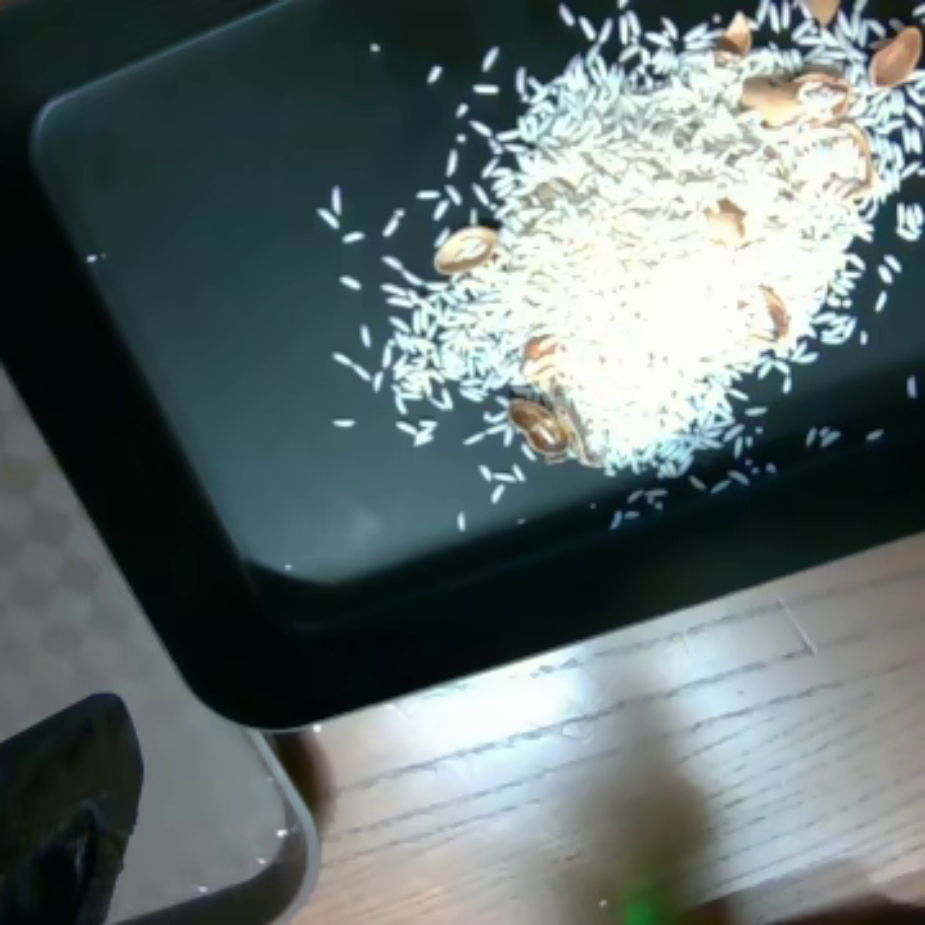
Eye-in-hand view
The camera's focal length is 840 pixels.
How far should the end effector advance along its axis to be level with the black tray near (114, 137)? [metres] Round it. 0.16 metres more.
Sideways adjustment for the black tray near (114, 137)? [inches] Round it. Estimate: 4 inches to the left.
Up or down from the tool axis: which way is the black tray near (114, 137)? Move the gripper up.
